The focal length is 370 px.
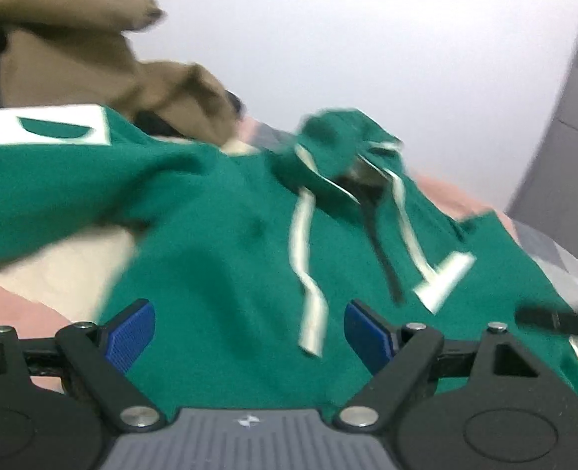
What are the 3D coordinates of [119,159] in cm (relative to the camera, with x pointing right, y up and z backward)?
(-14.0, 6.3, -27.9)

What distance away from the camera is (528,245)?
0.650 metres

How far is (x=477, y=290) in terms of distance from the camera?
0.410m

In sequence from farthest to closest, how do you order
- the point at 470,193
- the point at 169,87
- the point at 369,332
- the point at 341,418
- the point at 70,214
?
the point at 470,193, the point at 169,87, the point at 70,214, the point at 369,332, the point at 341,418

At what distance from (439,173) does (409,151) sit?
0.195 m

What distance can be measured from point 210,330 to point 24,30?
394 mm

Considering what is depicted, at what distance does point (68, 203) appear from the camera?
253mm

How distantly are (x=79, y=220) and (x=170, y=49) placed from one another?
1.436m

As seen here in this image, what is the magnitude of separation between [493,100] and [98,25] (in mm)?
1687

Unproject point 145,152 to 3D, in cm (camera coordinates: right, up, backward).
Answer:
(-12.3, 7.1, -29.8)

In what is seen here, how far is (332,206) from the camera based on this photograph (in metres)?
0.465

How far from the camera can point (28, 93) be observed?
0.942 feet

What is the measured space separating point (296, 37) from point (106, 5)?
4.034 feet

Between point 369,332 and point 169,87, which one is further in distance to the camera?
point 169,87

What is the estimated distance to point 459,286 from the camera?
41.3cm

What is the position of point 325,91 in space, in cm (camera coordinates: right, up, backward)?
(16.8, 61.7, -151.7)

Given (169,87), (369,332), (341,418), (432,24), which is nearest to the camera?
(341,418)

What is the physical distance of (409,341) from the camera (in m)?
0.094

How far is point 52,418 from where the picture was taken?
5.1 cm

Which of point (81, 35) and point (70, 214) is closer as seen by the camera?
point (70, 214)

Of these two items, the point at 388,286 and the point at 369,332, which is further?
the point at 388,286

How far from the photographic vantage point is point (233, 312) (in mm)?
251

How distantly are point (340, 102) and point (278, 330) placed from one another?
144.7 centimetres
